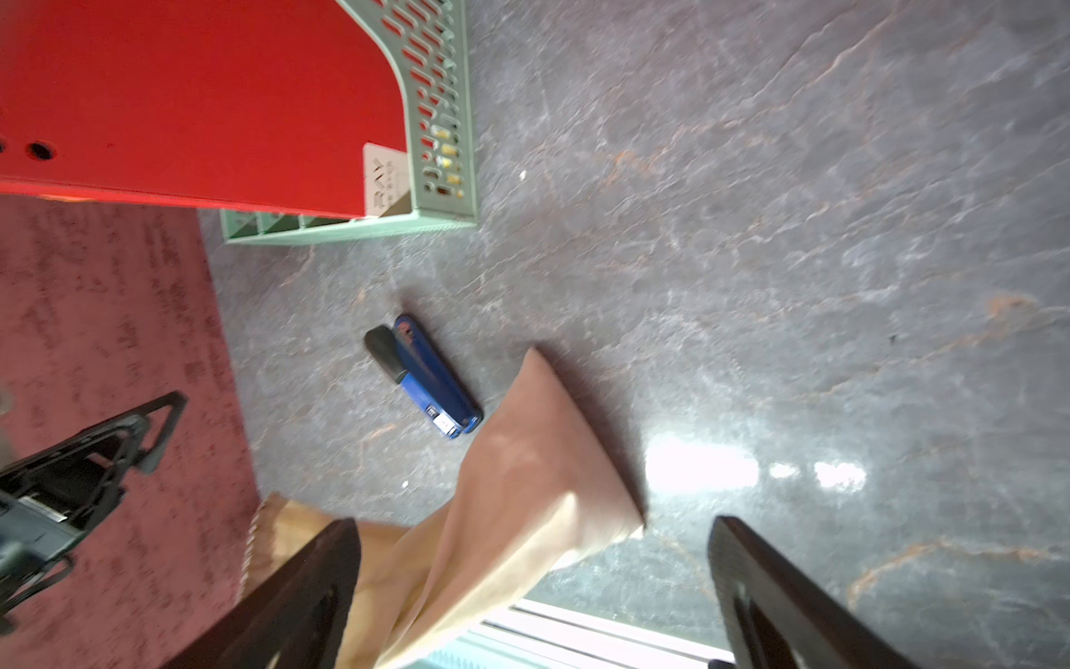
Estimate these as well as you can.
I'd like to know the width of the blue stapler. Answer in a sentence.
A grasp on the blue stapler requires a jaw opening of about 0.052 metres.
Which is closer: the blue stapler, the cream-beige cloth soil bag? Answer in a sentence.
Comparing the blue stapler and the cream-beige cloth soil bag, the smaller distance from the camera belongs to the cream-beige cloth soil bag.
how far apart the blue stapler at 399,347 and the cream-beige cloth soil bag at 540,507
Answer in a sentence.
A straight line from the blue stapler at 399,347 to the cream-beige cloth soil bag at 540,507 would be 0.238 metres long.
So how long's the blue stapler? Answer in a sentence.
The longest side of the blue stapler is approximately 0.145 metres.
